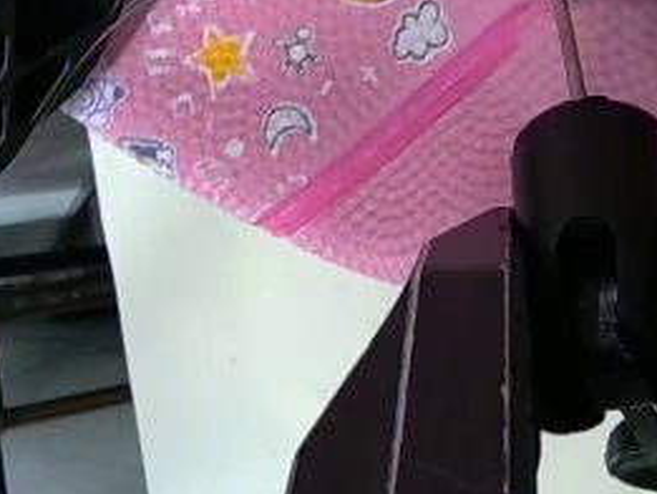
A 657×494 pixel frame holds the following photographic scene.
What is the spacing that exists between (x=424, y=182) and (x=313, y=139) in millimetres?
17

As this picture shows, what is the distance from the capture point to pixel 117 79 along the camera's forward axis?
144 millimetres

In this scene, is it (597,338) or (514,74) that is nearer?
(597,338)

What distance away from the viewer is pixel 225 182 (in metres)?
0.153

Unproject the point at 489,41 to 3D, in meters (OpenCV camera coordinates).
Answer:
(0.021, -0.027, 0.126)

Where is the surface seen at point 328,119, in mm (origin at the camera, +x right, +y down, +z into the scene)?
(0, -18, 143)

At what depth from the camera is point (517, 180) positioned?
0.099 m

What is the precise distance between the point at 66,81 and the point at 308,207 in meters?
0.039

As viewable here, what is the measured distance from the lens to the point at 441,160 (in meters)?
0.140

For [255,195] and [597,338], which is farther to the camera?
[255,195]

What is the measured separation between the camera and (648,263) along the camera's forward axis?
8.5 cm

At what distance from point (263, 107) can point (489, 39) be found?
0.036 m

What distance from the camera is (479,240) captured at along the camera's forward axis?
0.280ft

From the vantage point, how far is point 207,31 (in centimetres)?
13.7

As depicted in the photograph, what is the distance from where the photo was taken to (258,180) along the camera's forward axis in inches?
5.98
